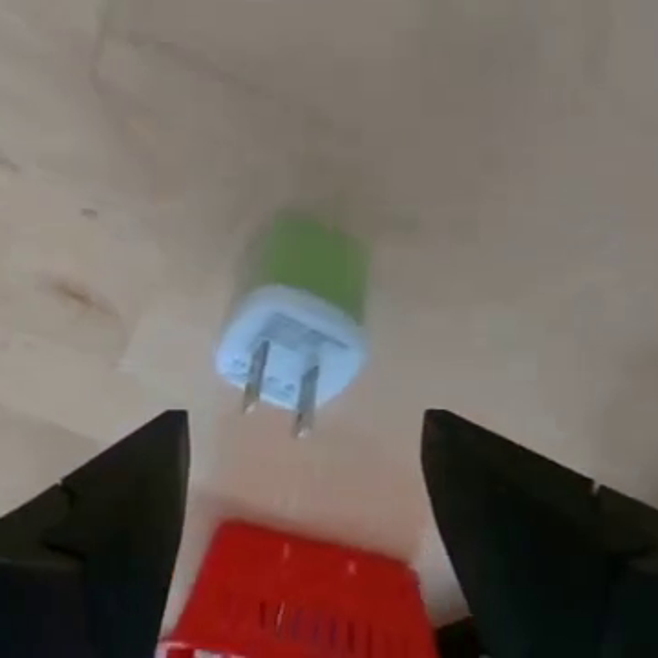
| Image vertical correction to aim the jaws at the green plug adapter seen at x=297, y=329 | up |
